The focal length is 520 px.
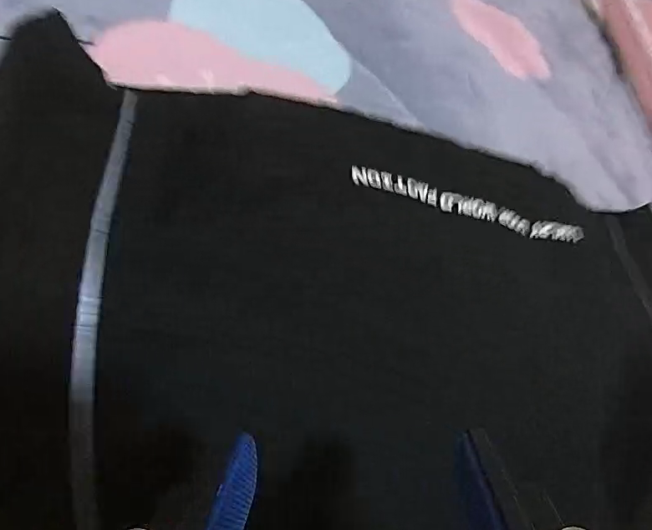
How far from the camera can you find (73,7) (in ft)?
0.98

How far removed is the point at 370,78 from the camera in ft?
1.33

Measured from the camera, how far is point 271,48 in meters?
0.37

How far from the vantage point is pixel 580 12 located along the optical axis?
79.2 centimetres

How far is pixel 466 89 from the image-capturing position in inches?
18.53

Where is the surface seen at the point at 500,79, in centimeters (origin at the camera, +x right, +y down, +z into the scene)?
(18.7, -20.7, 52.1)

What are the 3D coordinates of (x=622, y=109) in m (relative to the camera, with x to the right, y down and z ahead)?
(0.470, -0.260, 0.709)

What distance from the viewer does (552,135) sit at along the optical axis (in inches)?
20.76

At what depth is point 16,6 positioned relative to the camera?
10.80 inches

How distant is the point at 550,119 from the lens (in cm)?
54.4

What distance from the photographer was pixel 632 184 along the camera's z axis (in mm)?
601

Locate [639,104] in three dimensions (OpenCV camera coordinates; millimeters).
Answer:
(510, -277, 715)
